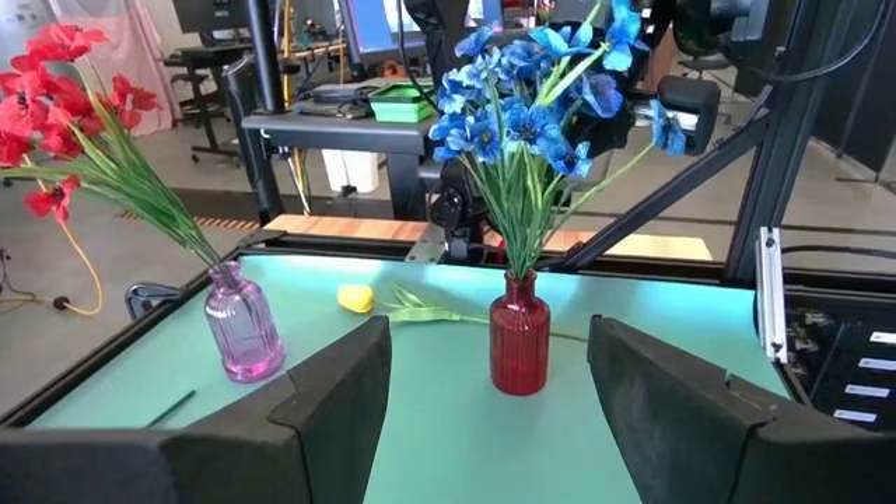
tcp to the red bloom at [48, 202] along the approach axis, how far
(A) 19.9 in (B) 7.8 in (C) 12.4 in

(B)

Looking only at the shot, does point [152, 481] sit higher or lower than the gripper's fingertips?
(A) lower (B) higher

(A)

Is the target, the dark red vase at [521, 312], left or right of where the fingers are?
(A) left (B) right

(B)

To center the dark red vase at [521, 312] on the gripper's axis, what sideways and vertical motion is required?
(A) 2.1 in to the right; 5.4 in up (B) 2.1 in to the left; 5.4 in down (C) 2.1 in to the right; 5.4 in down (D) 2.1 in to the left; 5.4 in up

(C)

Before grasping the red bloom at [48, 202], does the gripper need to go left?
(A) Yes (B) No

(A)

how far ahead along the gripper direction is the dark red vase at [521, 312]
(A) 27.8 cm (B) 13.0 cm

(A)

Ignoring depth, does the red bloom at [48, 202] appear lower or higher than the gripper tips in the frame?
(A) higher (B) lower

(A)

